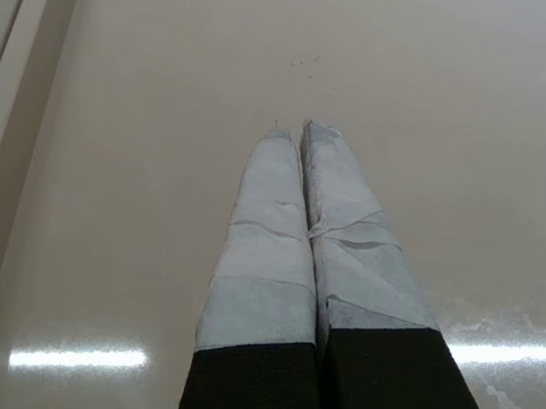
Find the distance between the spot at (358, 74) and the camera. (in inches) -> It's roughly 11.4 inches from the lens.
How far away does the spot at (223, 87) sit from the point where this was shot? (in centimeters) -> That's 29.0 centimeters.
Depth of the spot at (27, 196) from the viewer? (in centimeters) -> About 25.9 centimeters from the camera.
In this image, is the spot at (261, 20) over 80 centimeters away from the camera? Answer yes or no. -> no
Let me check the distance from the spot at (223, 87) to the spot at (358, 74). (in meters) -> Approximately 0.069 meters.
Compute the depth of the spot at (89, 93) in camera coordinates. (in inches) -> About 11.5 inches.
